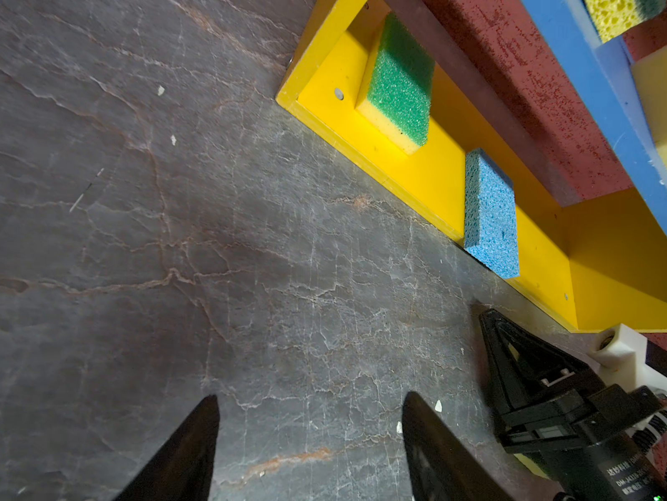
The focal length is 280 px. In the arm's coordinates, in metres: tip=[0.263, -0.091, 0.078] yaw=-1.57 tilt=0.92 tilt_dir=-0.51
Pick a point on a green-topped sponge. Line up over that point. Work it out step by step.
Green-topped sponge: at (400, 84)
Going straight down, the gripper lands at: (236, 386)
Offset right in the picture ≈ 0.118 m
Offset up in the picture ≈ 0.222 m
Picture right, in the arm's axes = (cos(yaw), sin(yaw)) = (cos(-1.57), sin(-1.57)) = (0.001, -1.000)
Picture up, in the arm's axes = (-sin(yaw), cos(yaw)) = (1.000, 0.001)
Move = offset right × picture right + offset up × picture up = 0.118 × (0.001, -1.000) + 0.222 × (1.000, 0.001) = (0.222, -0.118) m
New position = tip + move = (0.263, -0.091) + (0.222, -0.118) = (0.485, -0.209) m
Length of the move = √(0.222² + (-0.118)²) = 0.251 m
Lined up before the move (within 0.02 m)? 0.251 ≥ 0.02, so no
